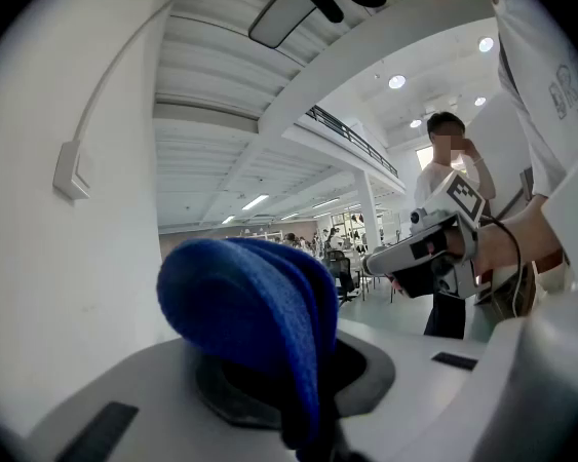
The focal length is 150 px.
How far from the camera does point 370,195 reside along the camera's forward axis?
3.041 m

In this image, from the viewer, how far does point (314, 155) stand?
88.69 inches

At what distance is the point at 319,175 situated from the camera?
3.485 metres

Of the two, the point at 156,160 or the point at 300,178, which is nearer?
the point at 156,160

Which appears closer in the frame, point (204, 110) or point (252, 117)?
point (204, 110)

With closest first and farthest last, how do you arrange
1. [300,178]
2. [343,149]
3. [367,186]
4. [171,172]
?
[171,172] → [343,149] → [367,186] → [300,178]

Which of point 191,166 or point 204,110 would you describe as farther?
point 191,166

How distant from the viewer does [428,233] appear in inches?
5.57

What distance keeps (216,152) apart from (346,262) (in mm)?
2642

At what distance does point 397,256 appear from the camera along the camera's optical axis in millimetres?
154

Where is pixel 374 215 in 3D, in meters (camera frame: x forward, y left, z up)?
(3.051, -1.799, 0.351)

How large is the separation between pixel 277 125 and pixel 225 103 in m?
0.577

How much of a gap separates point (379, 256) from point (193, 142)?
92.43 inches

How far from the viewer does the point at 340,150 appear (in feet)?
8.153

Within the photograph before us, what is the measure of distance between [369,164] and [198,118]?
3481mm

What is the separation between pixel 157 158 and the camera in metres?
1.683

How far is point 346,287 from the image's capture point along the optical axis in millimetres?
2457

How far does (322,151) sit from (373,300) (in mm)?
2500

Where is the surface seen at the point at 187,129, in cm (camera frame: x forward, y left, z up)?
(144.7, 117.5, 120.6)

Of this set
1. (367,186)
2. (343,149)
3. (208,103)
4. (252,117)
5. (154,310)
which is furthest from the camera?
(367,186)

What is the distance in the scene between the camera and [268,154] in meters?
2.404

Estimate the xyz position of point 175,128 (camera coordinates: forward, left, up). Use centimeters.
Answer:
(135.4, 128.5, 119.2)

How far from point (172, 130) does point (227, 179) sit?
1.425 meters
